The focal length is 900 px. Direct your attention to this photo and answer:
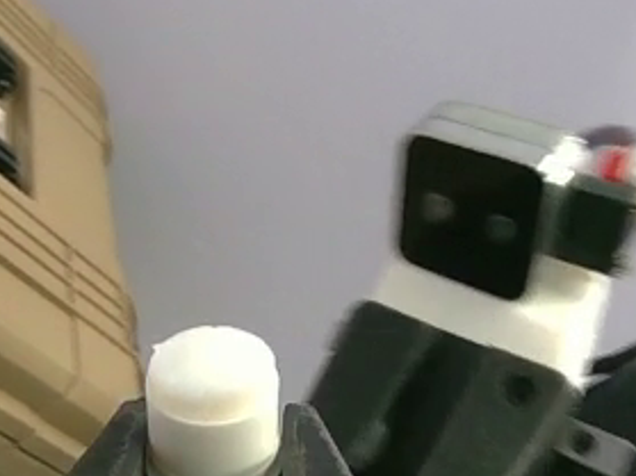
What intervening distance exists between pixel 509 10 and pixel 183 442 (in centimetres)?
71.2

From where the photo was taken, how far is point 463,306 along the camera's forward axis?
0.240 meters

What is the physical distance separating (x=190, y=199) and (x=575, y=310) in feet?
2.050

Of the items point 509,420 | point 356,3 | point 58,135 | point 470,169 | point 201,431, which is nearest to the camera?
point 201,431

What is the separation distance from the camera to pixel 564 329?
23.0 cm

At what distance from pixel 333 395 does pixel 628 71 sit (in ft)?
1.992

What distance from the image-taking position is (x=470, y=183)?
0.755 feet

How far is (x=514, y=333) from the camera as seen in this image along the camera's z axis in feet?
0.760

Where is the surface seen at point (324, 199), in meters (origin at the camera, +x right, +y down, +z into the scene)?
(0.005, -0.033, 0.798)

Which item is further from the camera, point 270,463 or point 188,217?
point 188,217

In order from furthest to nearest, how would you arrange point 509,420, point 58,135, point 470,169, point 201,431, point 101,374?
1. point 58,135
2. point 101,374
3. point 470,169
4. point 509,420
5. point 201,431

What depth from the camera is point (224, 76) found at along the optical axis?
0.820m

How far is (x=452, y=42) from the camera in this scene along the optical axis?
774mm

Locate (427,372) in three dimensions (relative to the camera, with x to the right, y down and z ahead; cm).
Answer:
(2.7, 3.3, 22.0)

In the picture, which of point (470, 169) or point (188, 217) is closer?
point (470, 169)

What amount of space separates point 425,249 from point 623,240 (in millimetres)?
52

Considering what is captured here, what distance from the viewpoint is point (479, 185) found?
0.752 feet

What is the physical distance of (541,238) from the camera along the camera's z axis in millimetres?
226

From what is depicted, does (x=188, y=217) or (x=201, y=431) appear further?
(x=188, y=217)

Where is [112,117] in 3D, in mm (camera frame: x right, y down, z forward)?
(-194, -113, 844)

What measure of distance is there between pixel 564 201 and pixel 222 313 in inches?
24.47

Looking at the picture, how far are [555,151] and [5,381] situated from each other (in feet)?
0.983

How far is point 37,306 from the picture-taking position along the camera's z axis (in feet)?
1.478
